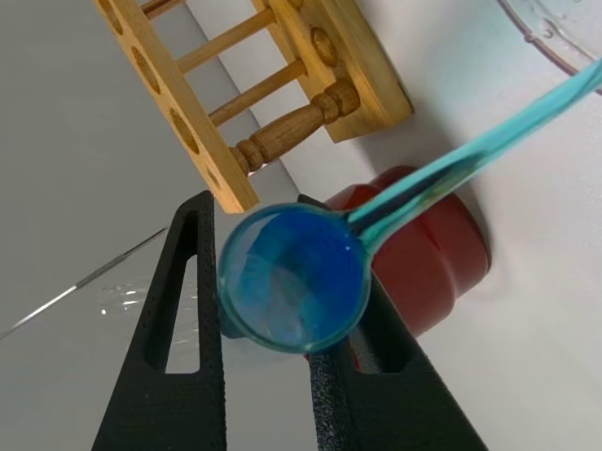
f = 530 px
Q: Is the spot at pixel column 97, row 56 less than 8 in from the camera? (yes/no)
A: No.
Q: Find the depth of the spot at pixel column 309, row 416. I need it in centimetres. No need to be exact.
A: Around 47 cm.
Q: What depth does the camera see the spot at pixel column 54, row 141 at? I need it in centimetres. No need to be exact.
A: Around 39 cm.
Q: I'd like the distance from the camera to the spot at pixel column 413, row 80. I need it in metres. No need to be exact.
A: Around 0.23 m.
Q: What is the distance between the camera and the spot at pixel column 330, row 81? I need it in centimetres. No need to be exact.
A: Around 26 cm.
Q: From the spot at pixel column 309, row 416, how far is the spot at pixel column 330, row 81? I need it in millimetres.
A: Around 323 mm.
